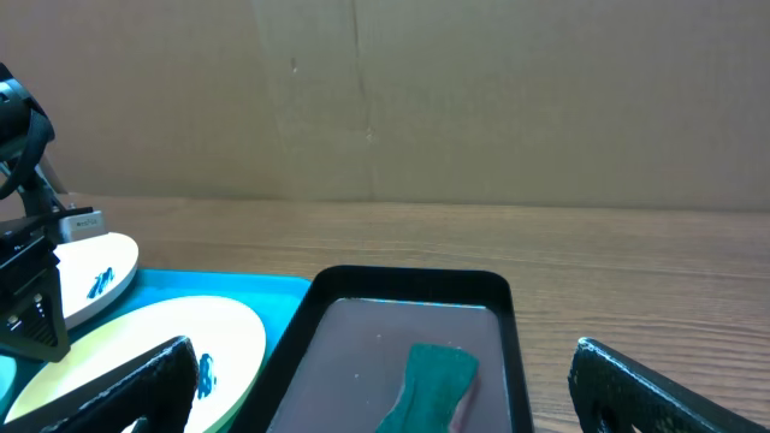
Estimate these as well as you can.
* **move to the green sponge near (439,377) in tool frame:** 4.3 centimeters to the right / 16.1 centimeters down / 14.4 centimeters forward
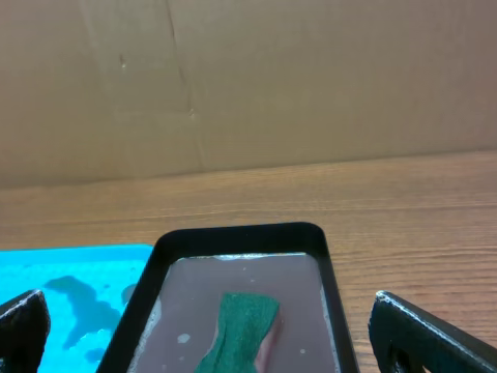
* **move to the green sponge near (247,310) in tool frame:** 3.4 centimeters to the right / 14.8 centimeters down / 14.8 centimeters forward
